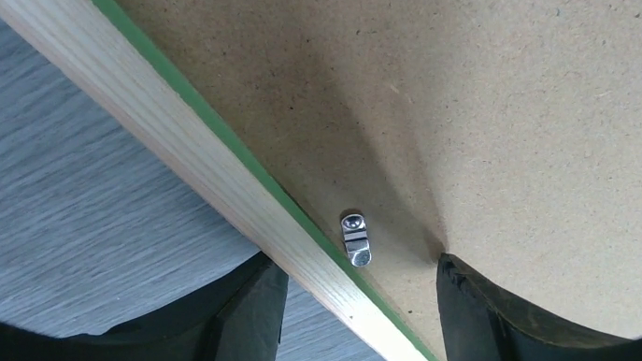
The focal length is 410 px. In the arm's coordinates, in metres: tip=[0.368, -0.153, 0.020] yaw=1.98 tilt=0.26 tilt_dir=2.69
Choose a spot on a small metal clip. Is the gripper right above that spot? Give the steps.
Small metal clip: at (354, 232)
Where the gripper would land: (361, 257)
Offset right in the image ≈ -0.002 m
Offset up in the image ≈ 0.014 m
Image right, in the arm's axes = (cos(yaw), sin(yaw)) = (cos(1.98), sin(1.98)) = (-0.398, 0.917)
Image up, in the arm's axes = (-sin(yaw), cos(yaw)) = (-0.917, -0.398)
Move = offset right × image right + offset up × image up = -0.002 × (-0.398, 0.917) + 0.014 × (-0.917, -0.398) = (-0.012, -0.007) m
Goal = tip + move = (0.368, -0.153) + (-0.012, -0.007) = (0.356, -0.160) m
Distance to move = √((-0.012)² + (-0.007)²) = 0.014 m
Lined up (within 0.02 m)? 0.014 < 0.02, so yes
